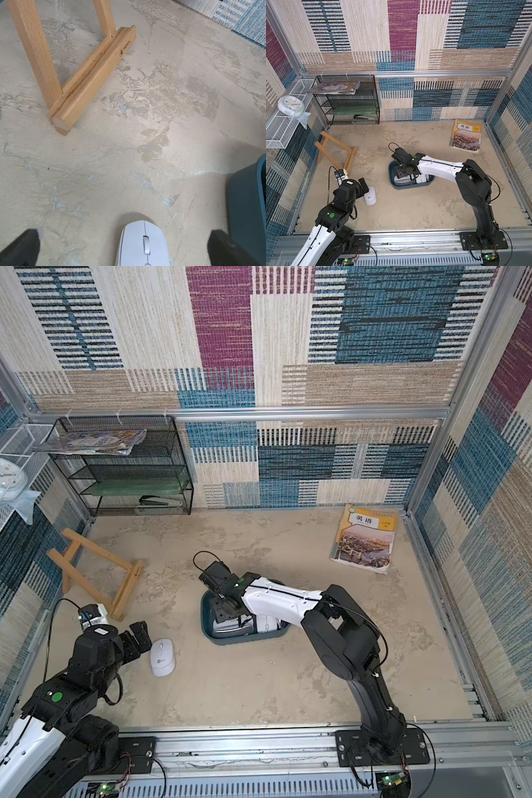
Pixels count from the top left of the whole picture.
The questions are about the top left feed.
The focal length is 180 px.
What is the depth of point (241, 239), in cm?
21.3
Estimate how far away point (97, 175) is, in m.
0.23
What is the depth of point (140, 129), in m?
0.27
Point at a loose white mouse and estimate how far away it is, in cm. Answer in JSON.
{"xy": [141, 258], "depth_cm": 17.9}
